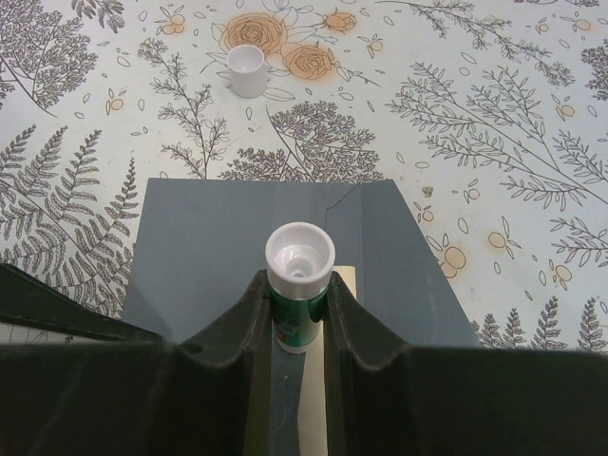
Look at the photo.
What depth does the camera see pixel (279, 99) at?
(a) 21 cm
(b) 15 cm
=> a
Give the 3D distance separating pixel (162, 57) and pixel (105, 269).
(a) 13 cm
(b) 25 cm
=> a
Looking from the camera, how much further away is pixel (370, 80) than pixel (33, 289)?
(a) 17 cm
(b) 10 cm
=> b
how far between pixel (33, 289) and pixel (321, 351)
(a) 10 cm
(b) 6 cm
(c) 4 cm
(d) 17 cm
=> a
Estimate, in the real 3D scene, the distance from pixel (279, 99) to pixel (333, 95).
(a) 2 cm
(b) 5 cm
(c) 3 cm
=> c
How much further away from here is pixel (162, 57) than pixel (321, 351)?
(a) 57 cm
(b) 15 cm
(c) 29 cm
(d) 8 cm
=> b
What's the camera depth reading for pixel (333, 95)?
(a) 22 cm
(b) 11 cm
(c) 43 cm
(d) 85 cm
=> a
